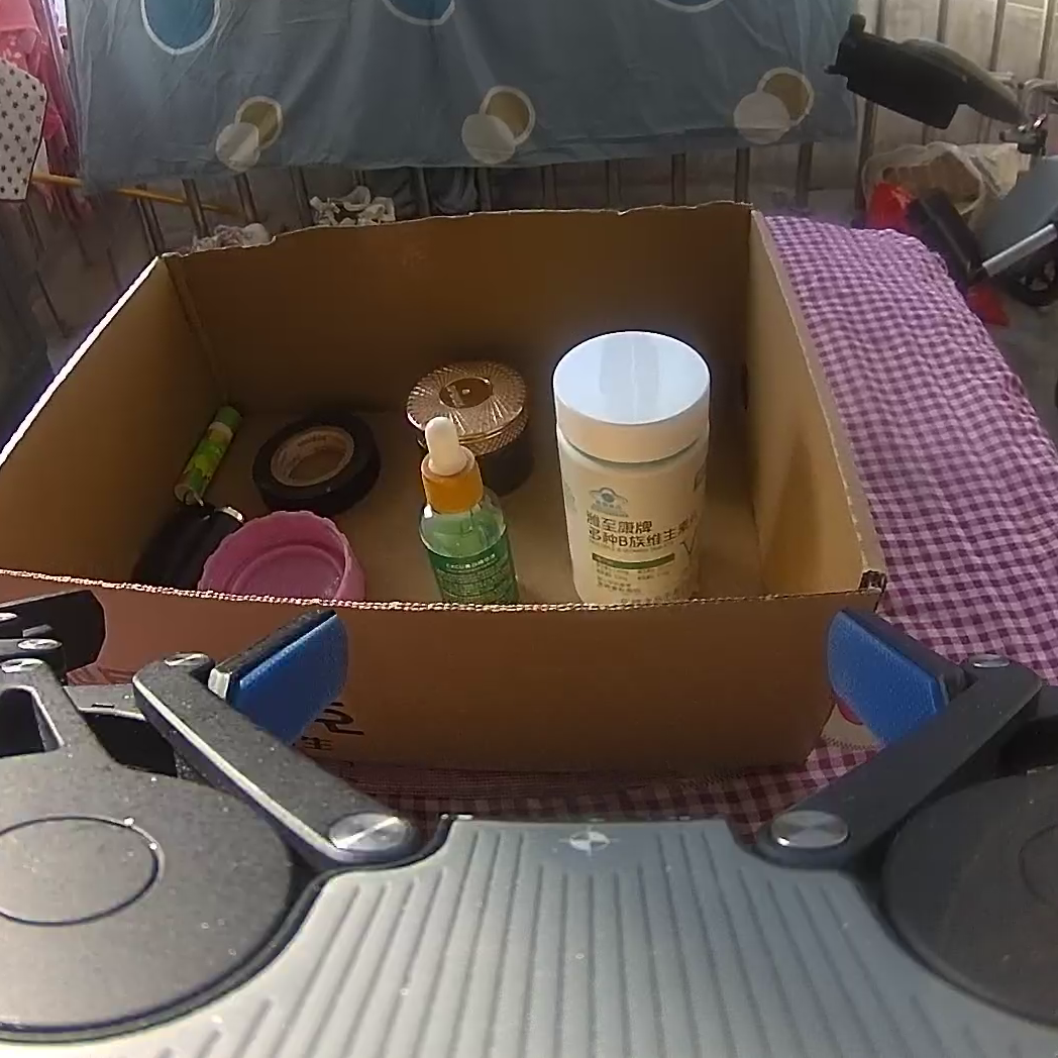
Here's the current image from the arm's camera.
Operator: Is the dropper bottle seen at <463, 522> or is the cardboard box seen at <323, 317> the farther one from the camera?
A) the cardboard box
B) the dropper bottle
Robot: A
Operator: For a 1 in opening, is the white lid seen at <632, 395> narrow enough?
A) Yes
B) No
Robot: B
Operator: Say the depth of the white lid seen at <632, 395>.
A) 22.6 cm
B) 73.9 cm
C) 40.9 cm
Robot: A
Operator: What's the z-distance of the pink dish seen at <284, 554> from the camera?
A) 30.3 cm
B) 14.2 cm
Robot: A
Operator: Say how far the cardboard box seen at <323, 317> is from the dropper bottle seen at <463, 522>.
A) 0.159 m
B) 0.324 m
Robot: A
